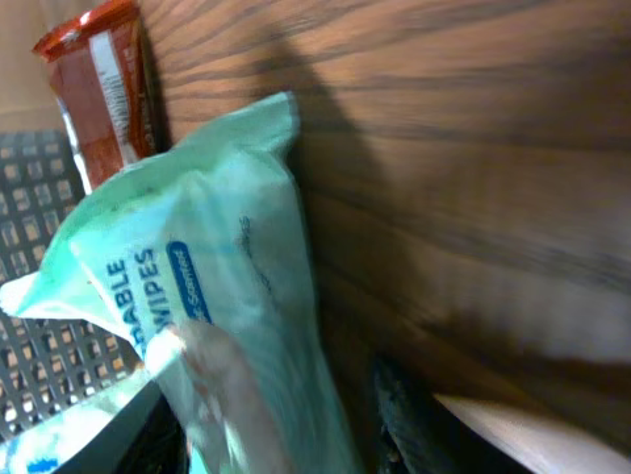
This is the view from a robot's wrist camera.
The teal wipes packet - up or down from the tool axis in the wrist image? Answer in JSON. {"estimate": "up"}
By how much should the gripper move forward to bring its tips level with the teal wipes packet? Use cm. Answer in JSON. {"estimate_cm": 1.1}
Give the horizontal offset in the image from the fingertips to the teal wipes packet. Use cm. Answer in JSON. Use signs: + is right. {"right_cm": -2.0}
